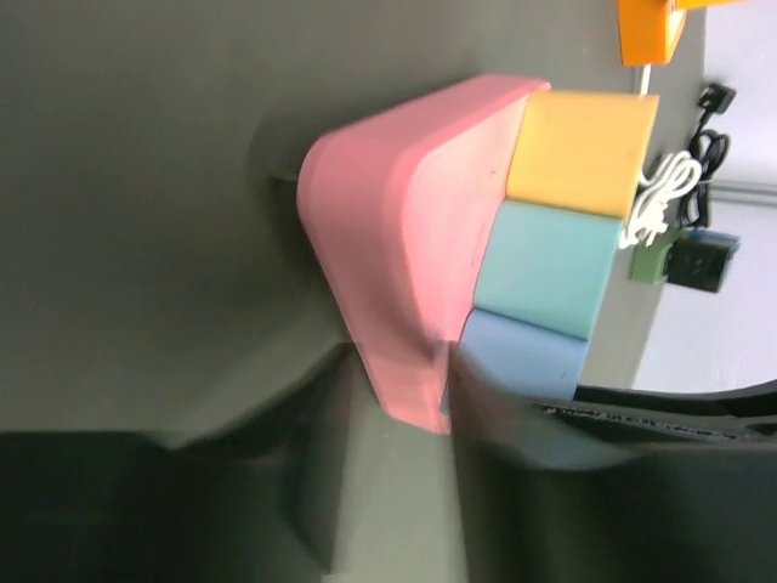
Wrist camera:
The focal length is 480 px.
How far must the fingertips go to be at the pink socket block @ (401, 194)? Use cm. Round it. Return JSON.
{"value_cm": 6}
